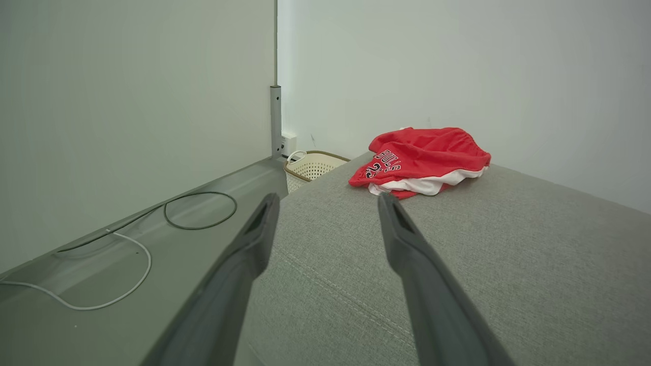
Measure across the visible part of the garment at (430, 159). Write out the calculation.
Physical span: about 21.3 cm
Endpoints: (359, 168), (488, 153)
Span in pixels = sqrt((488 - 359)^2 + (168 - 153)^2) = 130 px
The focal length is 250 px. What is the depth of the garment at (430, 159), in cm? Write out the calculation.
Distance = focal length * physical span / span in pixels = 250 * 21.3 / 130 = 41.0 cm
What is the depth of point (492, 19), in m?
0.569
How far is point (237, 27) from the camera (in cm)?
75.0
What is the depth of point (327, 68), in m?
0.875
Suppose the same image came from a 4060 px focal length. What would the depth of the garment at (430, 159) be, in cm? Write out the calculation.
Distance = focal length * physical span / span in pixels = 4060 * 21.3 / 130 = 665.2 cm
